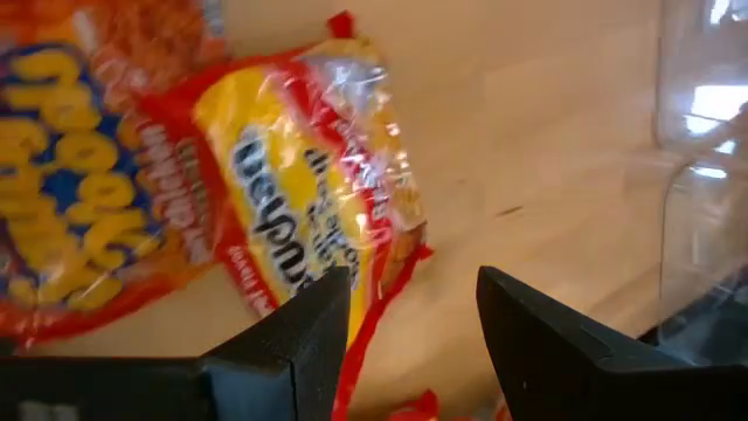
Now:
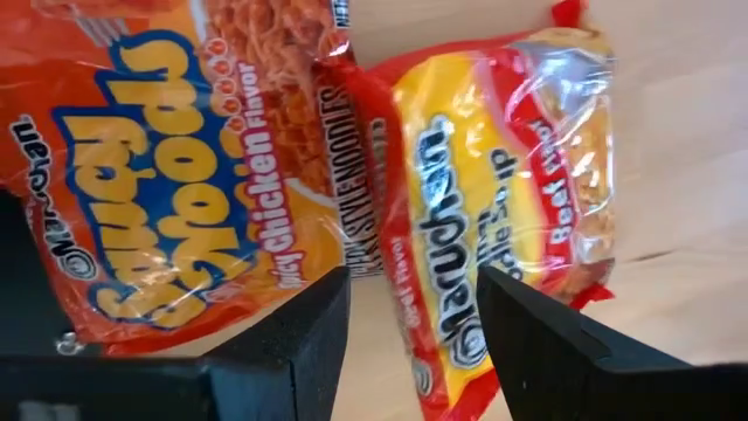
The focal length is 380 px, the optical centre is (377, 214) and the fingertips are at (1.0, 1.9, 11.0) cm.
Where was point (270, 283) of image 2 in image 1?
[182, 259]
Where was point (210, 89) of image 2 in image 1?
[104, 91]
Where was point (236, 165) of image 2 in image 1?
[135, 155]
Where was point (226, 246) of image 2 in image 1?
[134, 227]
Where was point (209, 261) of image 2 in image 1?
[120, 243]
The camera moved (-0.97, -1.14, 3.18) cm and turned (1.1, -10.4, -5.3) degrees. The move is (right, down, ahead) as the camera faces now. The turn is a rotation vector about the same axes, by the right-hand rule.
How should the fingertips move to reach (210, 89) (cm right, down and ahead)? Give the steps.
Match in image 1: (104, 91)
Lens distortion: too large to triangulate
Depth ≈ 11.4 cm
Right of the camera = (x − centre x) × depth ÷ focal length = (210 − 377) × 11.4 ÷ 380 = -5.0 cm
Down from the camera = (y − centre y) × depth ÷ focal length = (89 − 214) × 11.4 ÷ 380 = -3.8 cm
From the fingertips = (right, down, depth) − fingertips = (-5.0, -3.8, 11.4) − (1.0, 1.9, 11.0) = (-6.0, -5.7, 0.4) cm
Between the fingers? no
